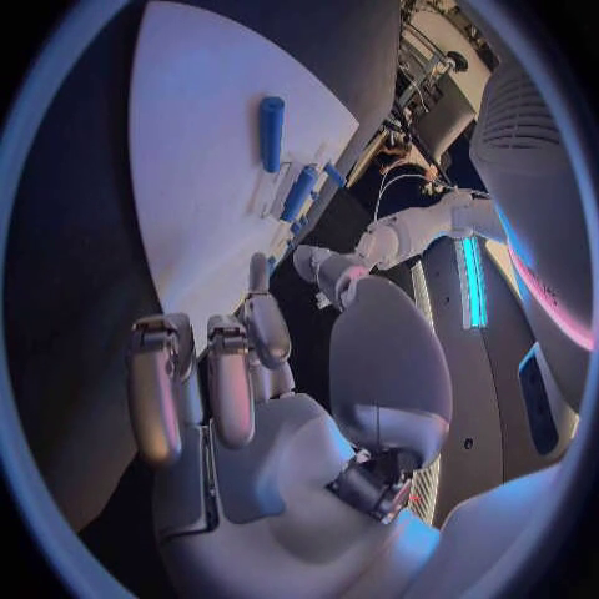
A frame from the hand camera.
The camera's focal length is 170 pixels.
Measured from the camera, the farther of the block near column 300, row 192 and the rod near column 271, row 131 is the block.
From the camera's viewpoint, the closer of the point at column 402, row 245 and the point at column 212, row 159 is the point at column 212, row 159.
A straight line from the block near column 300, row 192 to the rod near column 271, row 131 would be 8.7 cm long.
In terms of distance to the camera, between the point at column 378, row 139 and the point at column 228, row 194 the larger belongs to the point at column 378, row 139.
